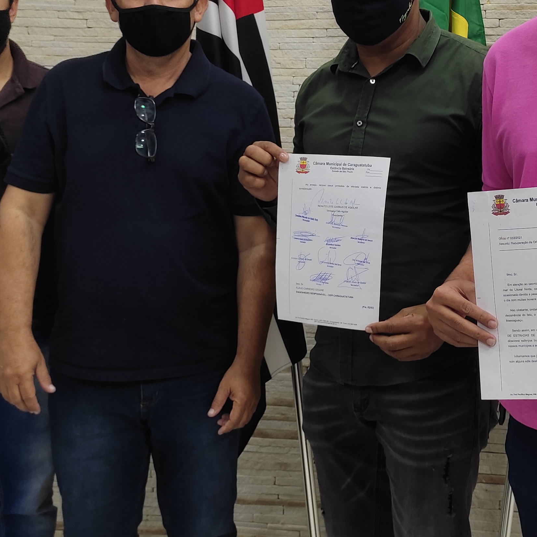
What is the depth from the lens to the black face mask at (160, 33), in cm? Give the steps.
Edge pixels: (119, 28), (192, 26)
Physical size across the view ≈ 13.6 cm
Apparent size = √((192 - 119)² + (28 - 26)²) = 73 px
Focal length ≈ 980 px
Distance from the camera = focal length × physical size / apparent size = 980 × 13.6 / 73 = 182.6 cm
